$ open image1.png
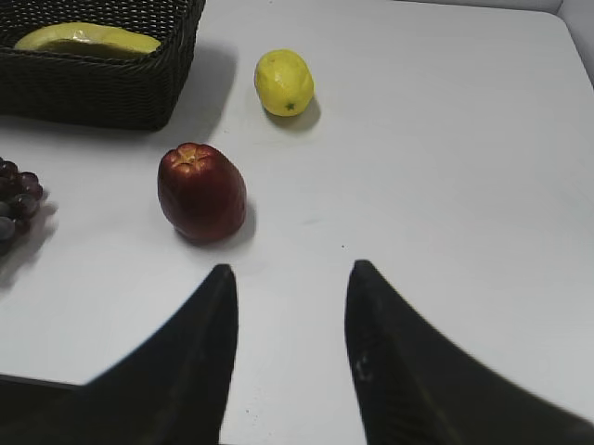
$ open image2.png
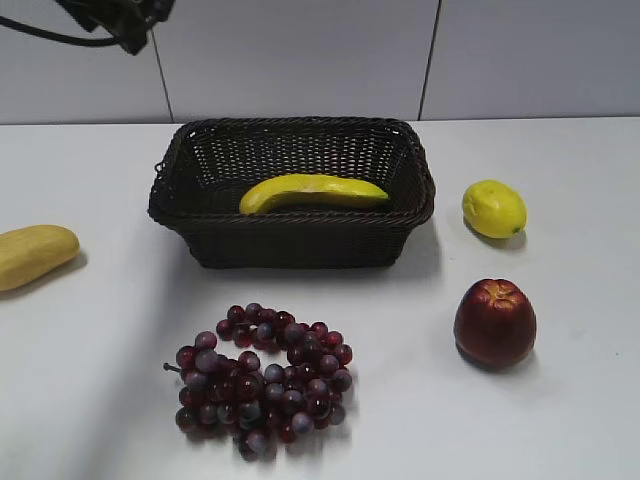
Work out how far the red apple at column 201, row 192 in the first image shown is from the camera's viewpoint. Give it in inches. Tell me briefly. The depth is 12.5 inches.
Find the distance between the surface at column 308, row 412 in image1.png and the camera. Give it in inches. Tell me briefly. Estimated at 11.3 inches.
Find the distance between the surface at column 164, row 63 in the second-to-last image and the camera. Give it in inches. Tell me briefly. It's about 14.7 inches away.
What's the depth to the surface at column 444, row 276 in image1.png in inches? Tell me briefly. Close to 12.9 inches.
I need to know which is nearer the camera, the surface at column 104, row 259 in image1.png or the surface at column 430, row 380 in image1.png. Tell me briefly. Going with the surface at column 430, row 380 in image1.png.
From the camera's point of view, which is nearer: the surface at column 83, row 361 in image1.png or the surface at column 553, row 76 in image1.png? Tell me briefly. The surface at column 83, row 361 in image1.png is closer.
